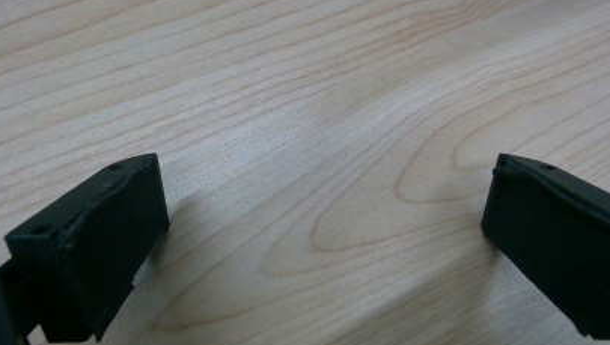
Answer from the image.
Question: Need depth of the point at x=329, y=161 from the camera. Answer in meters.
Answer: 0.110 meters

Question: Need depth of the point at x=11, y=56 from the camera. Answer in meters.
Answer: 0.121 meters

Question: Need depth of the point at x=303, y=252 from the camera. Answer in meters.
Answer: 0.097 meters

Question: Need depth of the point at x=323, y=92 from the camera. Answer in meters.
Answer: 0.121 meters

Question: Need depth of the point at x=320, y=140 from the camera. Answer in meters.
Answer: 0.113 meters

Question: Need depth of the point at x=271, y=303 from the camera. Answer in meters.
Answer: 0.091 meters

